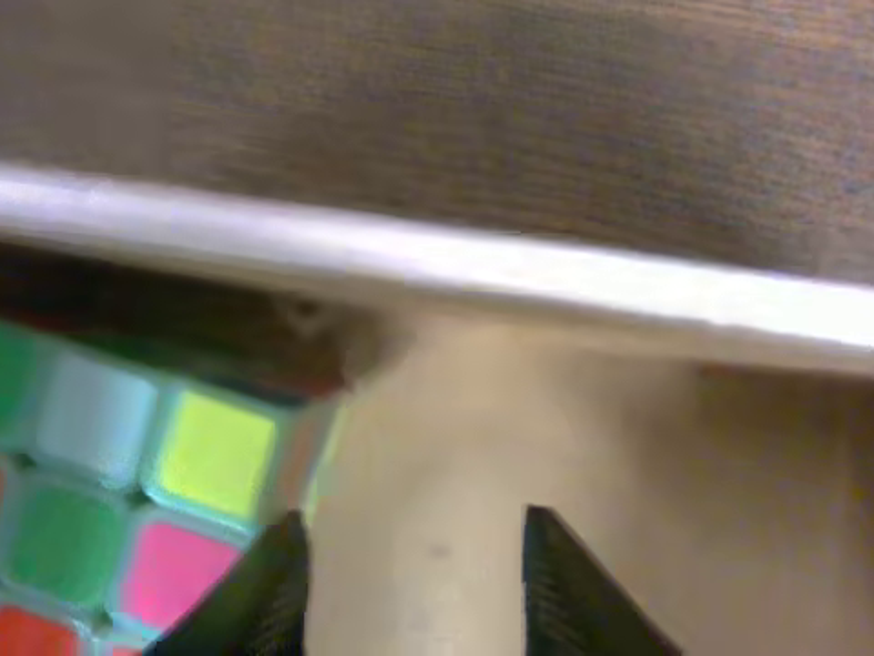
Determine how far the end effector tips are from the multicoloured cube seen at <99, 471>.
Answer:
5 cm.
